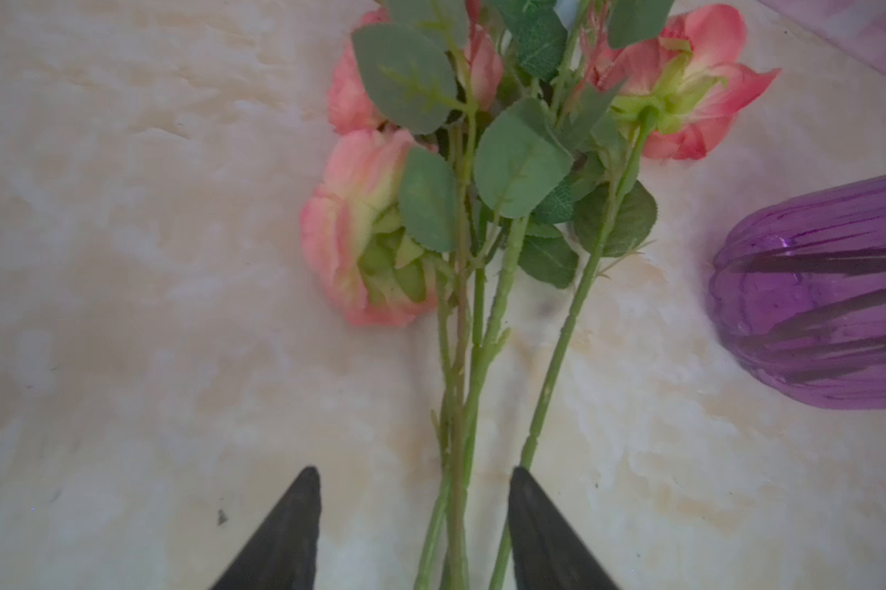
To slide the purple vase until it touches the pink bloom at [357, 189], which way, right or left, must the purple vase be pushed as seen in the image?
Left.
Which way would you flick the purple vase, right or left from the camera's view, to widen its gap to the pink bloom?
Right.
